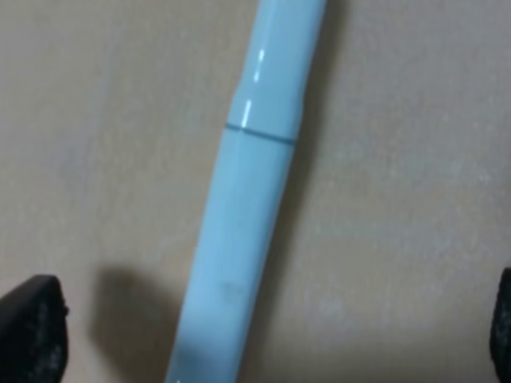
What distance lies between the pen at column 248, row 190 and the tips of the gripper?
My estimate: 0.029 m.
